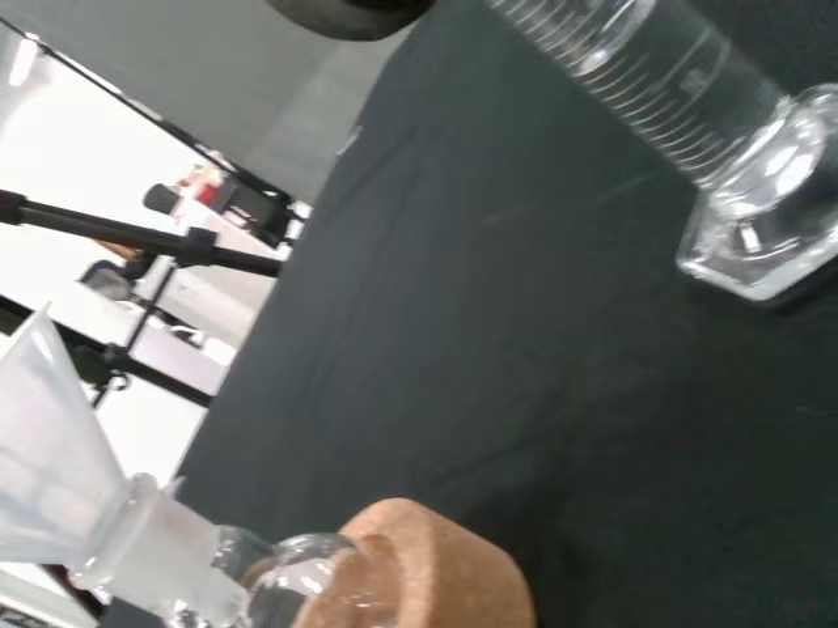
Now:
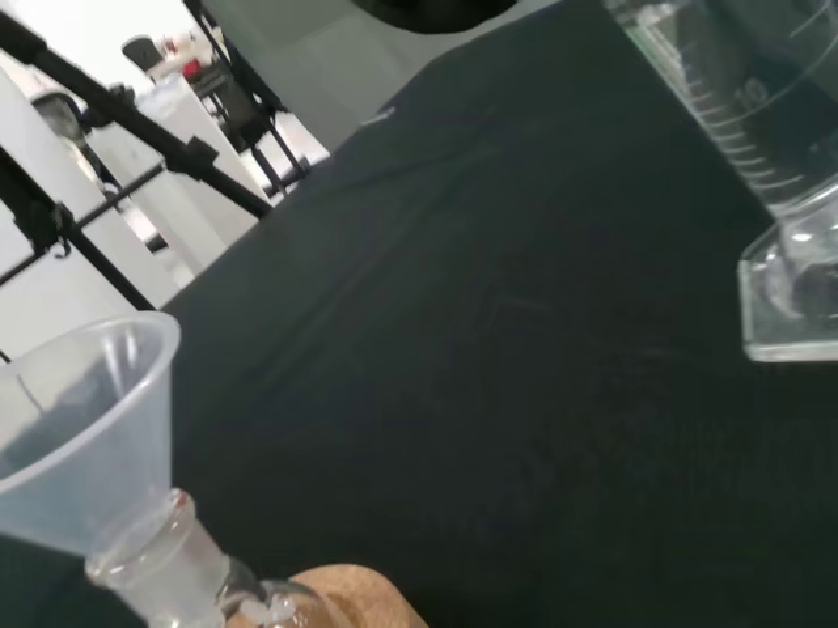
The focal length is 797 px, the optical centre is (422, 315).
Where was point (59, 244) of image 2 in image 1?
[117, 376]
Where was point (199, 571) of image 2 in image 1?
[183, 542]
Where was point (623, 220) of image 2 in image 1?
[568, 95]
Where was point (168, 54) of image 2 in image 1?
[182, 190]
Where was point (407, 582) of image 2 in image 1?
[456, 509]
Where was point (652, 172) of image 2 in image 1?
hidden
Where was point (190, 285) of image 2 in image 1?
[233, 360]
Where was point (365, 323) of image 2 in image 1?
[375, 309]
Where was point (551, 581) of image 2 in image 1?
[581, 439]
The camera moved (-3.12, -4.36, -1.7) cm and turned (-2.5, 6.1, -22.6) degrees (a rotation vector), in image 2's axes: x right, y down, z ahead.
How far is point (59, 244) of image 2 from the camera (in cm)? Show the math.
Match in image 1: (117, 376)
Lens distortion: small
Corrected for the turn = (117, 376) rotated by (2.5, -6.1, 22.6) degrees = (24, 199)
Shift in y = 199 - 244 = -45 px
Pixels from centre = 199 - 315 = -116 px
Depth = (focal length · move down - pixels from centre · move ahead) / shift = (797 · (-4.36) - (-116) · (-1.7)) / (-45) = (-3474.92 - 197.2) / (-45) = -3672.12 / (-45) = 81.6 cm
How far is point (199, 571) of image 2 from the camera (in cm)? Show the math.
Match in image 1: (183, 542)
Lens distortion: small
Corrected for the turn = (183, 542) rotated by (2.5, -6.1, 22.6) degrees = (26, 385)
Shift in y = 385 - 571 = -186 px
Pixels from centre = 385 - 315 = 70 px
Depth = (focal length · move down - pixels from centre · move ahead) / shift = (797 · (-4.36) - 70 · (-1.7)) / (-186) = (-3474.92 - (-119)) / (-186) = -3355.92 / (-186) = 18.0 cm
